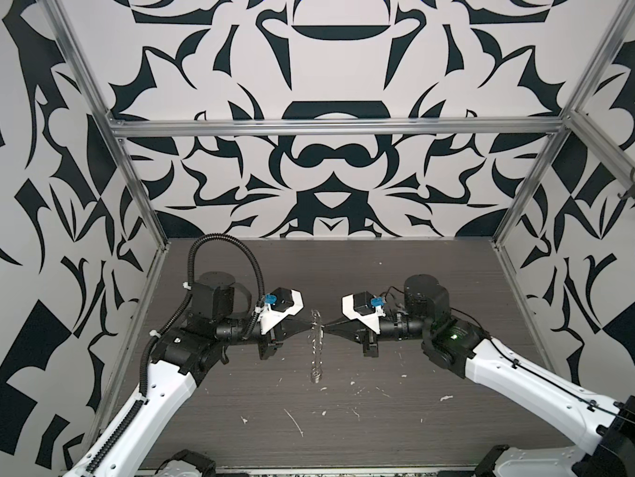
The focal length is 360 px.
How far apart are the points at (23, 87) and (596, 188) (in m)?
1.263
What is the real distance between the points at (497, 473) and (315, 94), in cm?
91.1
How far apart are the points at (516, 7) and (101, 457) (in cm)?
108.9
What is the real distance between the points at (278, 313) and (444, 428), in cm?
54.0
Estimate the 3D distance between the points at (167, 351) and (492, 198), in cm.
106.0
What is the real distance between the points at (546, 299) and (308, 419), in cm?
76.3
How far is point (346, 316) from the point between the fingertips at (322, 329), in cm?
10.2
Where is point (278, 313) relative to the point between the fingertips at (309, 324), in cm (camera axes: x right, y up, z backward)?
-4.8, 3.2, 10.6
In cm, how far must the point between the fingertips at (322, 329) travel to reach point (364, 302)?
14.3
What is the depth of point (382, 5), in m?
0.755
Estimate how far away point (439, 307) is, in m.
0.567
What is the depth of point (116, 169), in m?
1.014
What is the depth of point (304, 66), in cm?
84.6
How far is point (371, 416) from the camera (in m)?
0.863
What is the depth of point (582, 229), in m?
0.899
